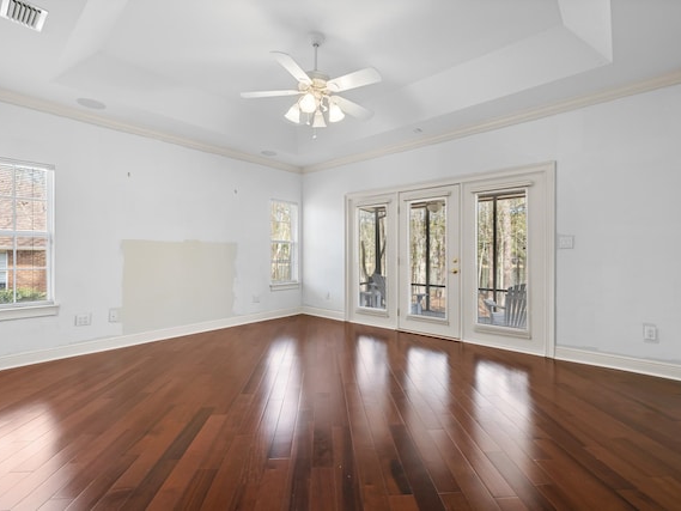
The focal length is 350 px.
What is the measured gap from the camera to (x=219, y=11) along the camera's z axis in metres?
2.96

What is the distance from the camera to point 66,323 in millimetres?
3994

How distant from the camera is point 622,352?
3416 mm

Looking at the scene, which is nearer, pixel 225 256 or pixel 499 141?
pixel 499 141

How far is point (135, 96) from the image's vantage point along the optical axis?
154 inches

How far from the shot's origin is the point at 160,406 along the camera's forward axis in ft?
8.74

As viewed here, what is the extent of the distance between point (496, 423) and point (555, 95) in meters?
3.29

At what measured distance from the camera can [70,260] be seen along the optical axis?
13.2ft

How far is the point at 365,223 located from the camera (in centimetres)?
577

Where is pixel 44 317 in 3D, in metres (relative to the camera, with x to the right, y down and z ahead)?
(-3.19, 0.67, 3.84)

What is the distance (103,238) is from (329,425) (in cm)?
366

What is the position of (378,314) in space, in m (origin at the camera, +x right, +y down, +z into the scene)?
(0.61, 0.93, 5.55)

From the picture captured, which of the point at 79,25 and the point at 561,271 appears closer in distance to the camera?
the point at 79,25

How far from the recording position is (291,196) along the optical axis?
21.3ft

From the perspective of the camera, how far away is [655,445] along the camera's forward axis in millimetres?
2062

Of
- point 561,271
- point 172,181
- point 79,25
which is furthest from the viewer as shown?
point 172,181

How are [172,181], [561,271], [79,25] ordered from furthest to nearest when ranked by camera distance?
[172,181]
[561,271]
[79,25]

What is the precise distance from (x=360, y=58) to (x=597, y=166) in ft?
8.81

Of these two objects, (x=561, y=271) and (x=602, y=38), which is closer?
(x=602, y=38)

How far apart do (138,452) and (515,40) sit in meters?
4.47

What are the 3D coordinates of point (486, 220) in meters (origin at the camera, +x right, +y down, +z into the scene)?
(1.86, -0.44, 4.42)

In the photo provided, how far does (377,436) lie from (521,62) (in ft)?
11.9

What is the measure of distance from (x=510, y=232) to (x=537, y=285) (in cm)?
69
